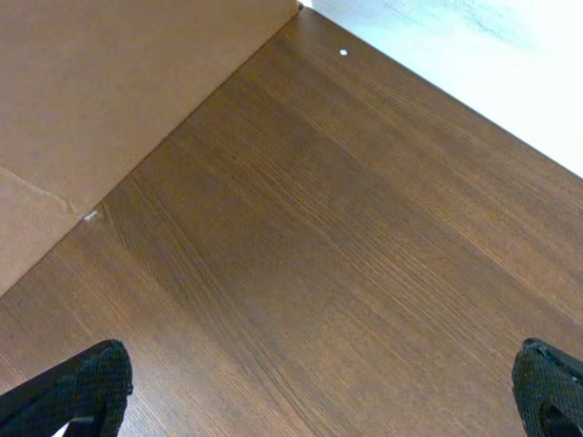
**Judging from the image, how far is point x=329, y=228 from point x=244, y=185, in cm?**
The distance is about 12.6 cm.

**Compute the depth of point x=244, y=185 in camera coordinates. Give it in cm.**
Estimated at 51.5 cm.

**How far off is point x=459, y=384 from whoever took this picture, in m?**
I'd estimate 0.394 m.

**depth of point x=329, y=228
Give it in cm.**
The camera is 47.4 cm from point x=329, y=228.

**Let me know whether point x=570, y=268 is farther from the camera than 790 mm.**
nope

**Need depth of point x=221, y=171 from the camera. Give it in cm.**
Roughly 52.7 cm.

